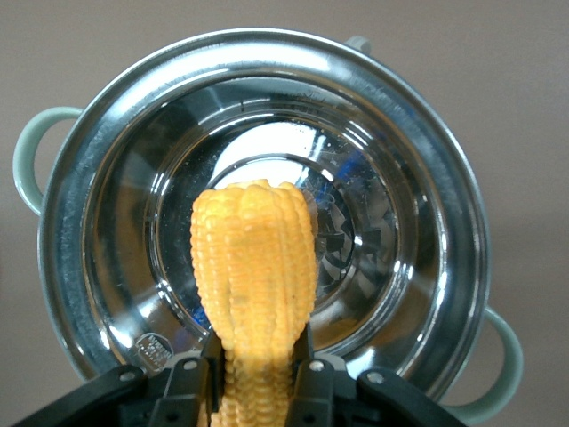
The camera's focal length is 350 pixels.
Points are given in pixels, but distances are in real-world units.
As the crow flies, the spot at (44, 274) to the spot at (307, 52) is 0.188 metres.
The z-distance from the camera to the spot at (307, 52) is 0.166 metres.
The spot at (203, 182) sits 0.270 metres from the camera.
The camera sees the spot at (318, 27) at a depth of 0.293 metres.
